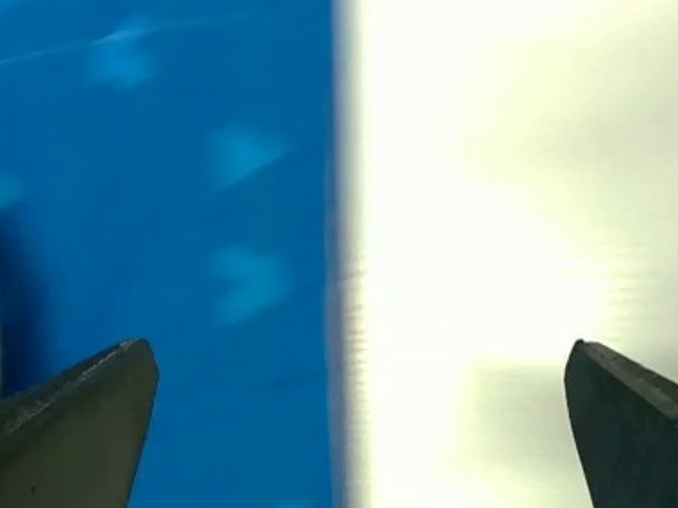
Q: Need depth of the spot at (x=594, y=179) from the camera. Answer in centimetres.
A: Estimated at 27.3 cm.
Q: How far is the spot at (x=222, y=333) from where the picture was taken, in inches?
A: Looks like 12.8 in.
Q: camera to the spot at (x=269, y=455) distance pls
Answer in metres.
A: 0.309 m or so.
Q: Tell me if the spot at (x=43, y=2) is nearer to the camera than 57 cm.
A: Yes
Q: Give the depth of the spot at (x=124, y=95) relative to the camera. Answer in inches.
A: That's 14.1 in.
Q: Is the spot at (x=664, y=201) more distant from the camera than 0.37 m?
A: No
